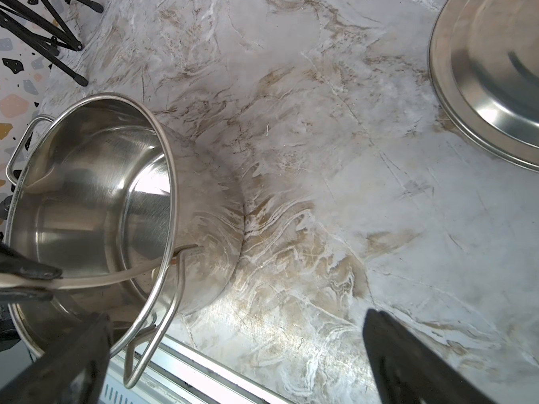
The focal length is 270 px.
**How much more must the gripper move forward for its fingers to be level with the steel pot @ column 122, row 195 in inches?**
Along the tool axis, the steel pot @ column 122, row 195 sits beyond the tool tip by 13.1 inches.

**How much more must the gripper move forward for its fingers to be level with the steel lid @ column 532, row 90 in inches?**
Along the tool axis, the steel lid @ column 532, row 90 sits beyond the tool tip by 8.3 inches.

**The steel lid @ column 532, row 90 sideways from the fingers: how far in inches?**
With respect to the gripper tips, the lateral displacement of the steel lid @ column 532, row 90 is 11.3 inches to the right.

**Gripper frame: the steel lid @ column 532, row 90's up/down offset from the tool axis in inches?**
In the wrist view, the vertical jog that puts the tool tip in line with the steel lid @ column 532, row 90 is 1.5 inches up.

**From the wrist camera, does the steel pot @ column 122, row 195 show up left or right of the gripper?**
To bring the tool in line with the steel pot @ column 122, row 195, nudge it left.

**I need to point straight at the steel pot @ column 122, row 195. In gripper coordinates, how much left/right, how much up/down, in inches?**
The in-plane displacement from the gripper axis to the steel pot @ column 122, row 195 amounts to 8.1 inches to the left and 5.9 inches down.

